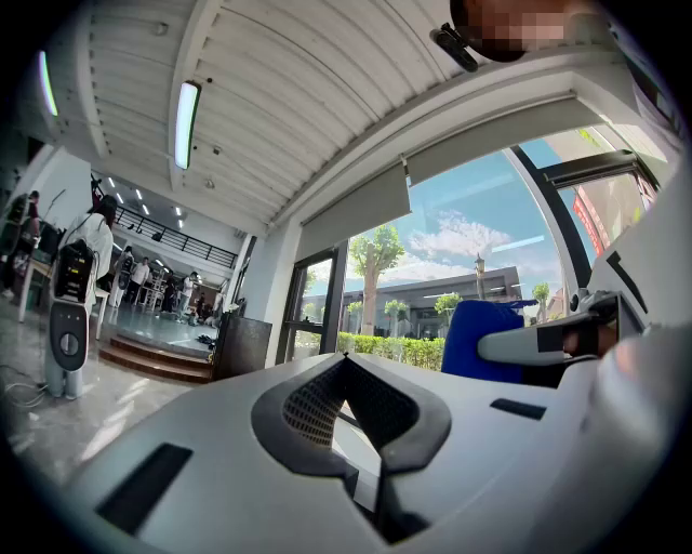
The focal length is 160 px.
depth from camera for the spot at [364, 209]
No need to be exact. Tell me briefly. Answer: Somewhere near 154 centimeters.
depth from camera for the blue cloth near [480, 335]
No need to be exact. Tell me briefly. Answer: Somewhere near 13 centimeters.
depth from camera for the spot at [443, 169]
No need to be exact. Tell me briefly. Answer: Somewhere near 101 centimeters.
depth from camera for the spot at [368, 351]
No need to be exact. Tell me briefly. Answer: Somewhere near 130 centimeters.
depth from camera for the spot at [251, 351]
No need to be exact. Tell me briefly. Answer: Somewhere near 114 centimeters.
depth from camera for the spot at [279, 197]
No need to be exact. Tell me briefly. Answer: Somewhere near 246 centimeters.
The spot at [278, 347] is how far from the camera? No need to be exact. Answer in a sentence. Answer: That's 199 centimeters.
